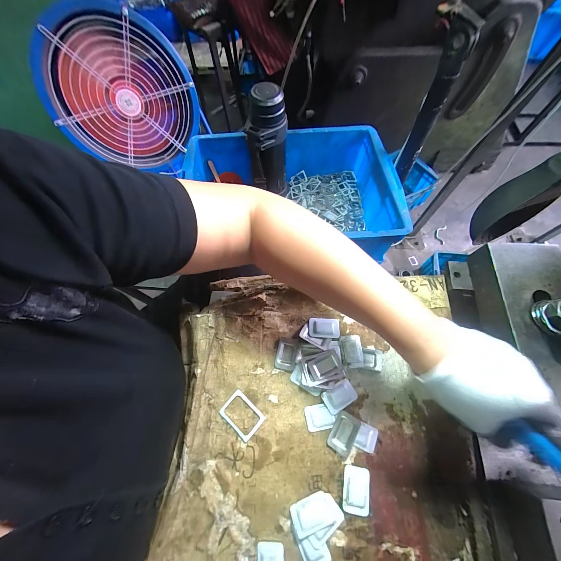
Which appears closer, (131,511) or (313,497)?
(131,511)

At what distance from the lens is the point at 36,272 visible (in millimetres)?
137

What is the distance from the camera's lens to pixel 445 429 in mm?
271

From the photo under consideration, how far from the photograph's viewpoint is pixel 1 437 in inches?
5.30

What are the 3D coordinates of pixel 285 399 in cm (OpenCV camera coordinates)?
(0.6, 14.6, 29.5)

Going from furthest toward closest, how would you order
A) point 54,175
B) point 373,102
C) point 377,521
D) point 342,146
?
point 373,102 > point 342,146 > point 377,521 > point 54,175

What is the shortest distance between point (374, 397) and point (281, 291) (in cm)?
17.6

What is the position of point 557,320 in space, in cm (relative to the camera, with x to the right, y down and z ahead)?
(27.1, 3.9, 23.4)

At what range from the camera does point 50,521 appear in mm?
152

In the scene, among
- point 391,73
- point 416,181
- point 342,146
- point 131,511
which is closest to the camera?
point 131,511

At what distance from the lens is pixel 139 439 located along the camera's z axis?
8.15 inches

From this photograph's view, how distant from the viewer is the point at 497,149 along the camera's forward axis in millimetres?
1365

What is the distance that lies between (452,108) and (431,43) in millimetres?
408

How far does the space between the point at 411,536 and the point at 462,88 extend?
1.634 m

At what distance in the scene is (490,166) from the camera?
139.4cm

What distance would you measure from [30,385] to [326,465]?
27.4cm

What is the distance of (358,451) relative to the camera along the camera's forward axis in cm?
26.9

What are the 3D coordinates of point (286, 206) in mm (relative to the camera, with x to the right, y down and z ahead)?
(6, -78, 251)

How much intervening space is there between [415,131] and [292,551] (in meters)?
0.736

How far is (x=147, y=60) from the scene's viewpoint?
28.47 inches

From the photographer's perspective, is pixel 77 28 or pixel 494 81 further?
pixel 494 81

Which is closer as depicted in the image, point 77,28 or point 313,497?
point 313,497

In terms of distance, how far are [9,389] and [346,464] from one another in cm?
29.5
